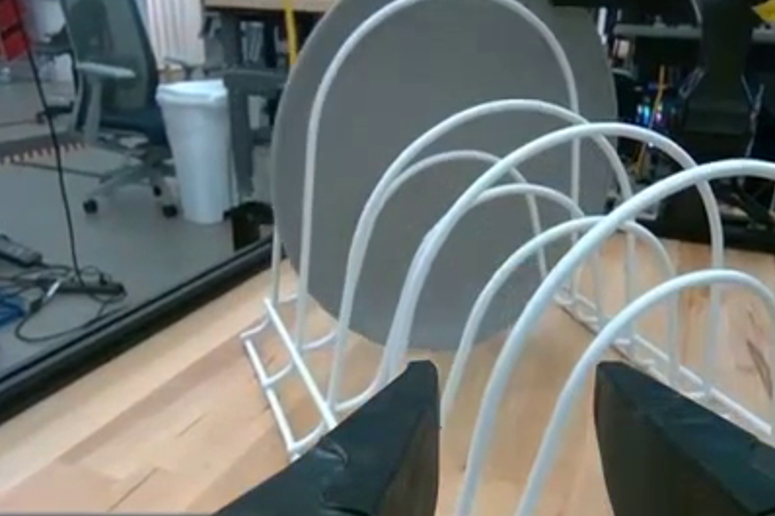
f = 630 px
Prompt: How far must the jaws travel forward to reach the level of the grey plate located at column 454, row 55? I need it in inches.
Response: 12.3 inches

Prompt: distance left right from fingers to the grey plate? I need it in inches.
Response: left 0.7 inches

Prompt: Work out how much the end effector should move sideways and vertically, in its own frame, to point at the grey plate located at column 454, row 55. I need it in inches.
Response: left 0.7 inches; up 2.2 inches

